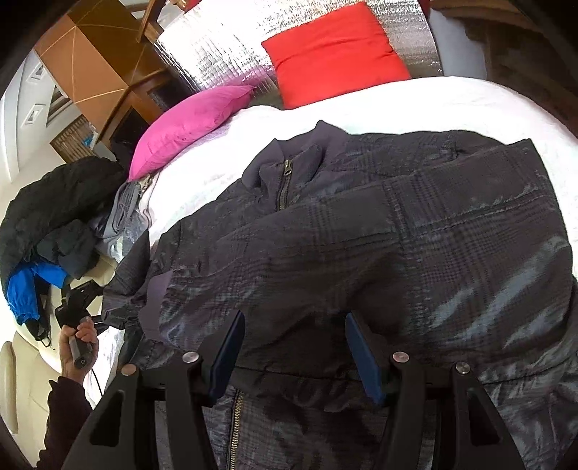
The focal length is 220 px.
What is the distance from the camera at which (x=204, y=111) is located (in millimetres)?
457

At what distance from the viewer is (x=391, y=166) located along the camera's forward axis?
18.9cm

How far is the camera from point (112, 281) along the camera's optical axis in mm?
286

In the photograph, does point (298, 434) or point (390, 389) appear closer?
point (390, 389)

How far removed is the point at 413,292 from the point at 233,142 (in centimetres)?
49.8

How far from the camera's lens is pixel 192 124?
0.44 metres

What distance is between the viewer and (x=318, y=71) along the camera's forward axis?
1.606 feet

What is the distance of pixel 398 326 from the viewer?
11.1cm

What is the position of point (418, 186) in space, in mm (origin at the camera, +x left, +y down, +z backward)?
(-97, -53, -146)

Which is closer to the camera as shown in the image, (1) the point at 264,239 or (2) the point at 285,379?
(2) the point at 285,379

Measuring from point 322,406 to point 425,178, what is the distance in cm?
17.7

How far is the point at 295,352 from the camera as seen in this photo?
125 mm

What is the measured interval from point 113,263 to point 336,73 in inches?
37.47

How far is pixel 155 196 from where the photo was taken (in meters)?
0.58

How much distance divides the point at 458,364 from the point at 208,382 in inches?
3.74

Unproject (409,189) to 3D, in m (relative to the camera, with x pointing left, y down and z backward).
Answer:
(-0.090, -0.050, -0.149)

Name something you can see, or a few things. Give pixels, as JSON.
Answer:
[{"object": "dark sleeve", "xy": [63, 412]}]

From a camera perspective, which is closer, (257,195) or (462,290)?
(462,290)
